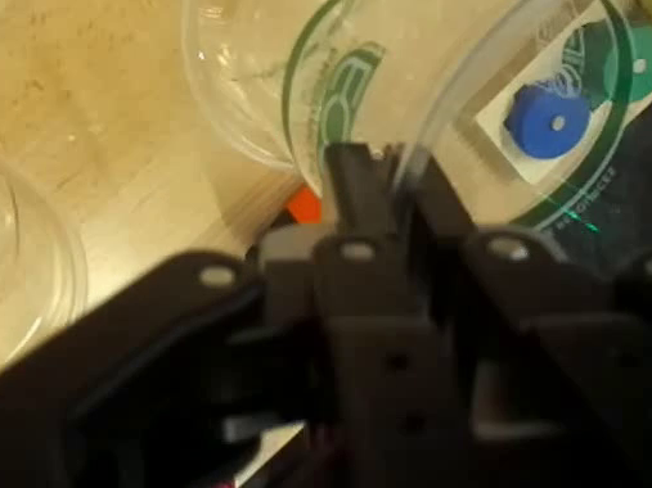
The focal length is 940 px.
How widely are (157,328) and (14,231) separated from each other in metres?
0.282

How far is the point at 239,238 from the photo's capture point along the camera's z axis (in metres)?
0.409

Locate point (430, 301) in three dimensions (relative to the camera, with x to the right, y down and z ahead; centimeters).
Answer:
(1.5, 0.9, 14.6)

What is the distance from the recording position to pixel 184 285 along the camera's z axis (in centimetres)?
11.6

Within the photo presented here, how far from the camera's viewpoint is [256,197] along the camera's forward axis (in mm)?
404

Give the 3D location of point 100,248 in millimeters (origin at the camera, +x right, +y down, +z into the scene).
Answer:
(-93, 2, 386)

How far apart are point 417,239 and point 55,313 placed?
0.272 metres

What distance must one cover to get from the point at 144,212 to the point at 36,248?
0.152 feet

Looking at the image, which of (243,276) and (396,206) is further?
(396,206)

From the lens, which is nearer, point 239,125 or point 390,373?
point 390,373

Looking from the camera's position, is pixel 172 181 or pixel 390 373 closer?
pixel 390 373

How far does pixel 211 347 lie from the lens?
11.4 centimetres

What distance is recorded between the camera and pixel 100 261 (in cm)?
38.8

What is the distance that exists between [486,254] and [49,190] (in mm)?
272

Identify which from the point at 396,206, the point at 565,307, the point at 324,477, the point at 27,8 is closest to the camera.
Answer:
the point at 324,477

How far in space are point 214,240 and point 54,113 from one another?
89 mm

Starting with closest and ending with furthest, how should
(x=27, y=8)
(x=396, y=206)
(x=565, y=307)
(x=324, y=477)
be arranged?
(x=324, y=477) → (x=565, y=307) → (x=396, y=206) → (x=27, y=8)

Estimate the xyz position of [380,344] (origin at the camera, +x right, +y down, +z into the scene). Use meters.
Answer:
(0.005, 0.010, 0.101)

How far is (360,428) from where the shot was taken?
8.8cm

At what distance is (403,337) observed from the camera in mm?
103

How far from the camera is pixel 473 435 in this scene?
0.298 ft

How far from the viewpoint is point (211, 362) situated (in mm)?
117

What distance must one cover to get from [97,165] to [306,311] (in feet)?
0.876
